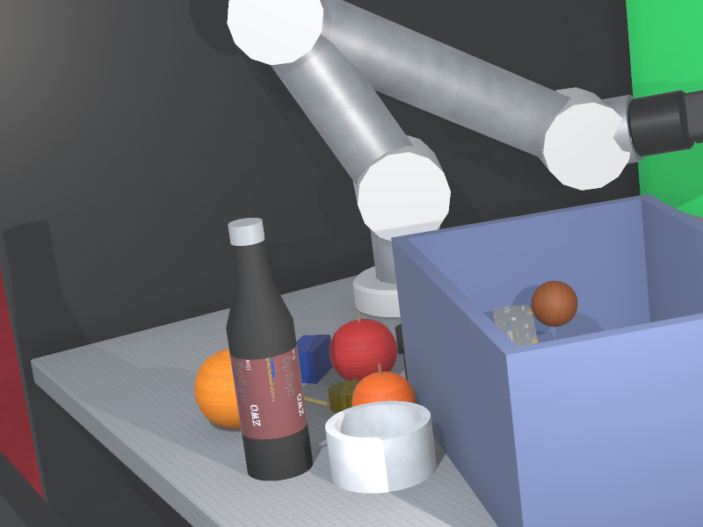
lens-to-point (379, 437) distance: 1.35 meters.
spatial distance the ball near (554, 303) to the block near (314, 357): 0.30 meters.
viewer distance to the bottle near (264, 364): 1.38 meters.
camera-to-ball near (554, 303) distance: 1.44 meters.
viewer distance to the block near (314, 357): 1.64 meters.
